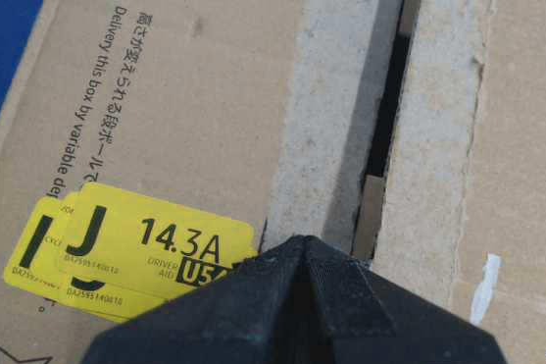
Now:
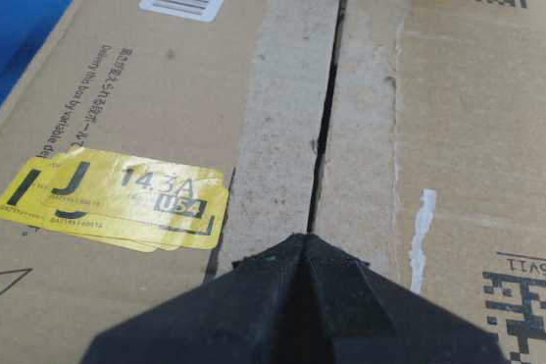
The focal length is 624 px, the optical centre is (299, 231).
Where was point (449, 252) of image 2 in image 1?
out of view
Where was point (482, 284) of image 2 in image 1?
out of view
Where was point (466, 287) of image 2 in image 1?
out of view
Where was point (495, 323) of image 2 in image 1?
out of view
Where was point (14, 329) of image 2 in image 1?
out of view
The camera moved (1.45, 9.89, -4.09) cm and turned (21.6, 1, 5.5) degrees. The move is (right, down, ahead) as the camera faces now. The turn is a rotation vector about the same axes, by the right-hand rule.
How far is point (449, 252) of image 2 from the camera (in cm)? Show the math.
Match in image 1: out of view, so can't triangulate
Depth by eye ≈ 17.8 cm
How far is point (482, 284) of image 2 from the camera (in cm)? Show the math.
Match in image 1: out of view, so can't triangulate
Depth by eye ≈ 17.5 cm
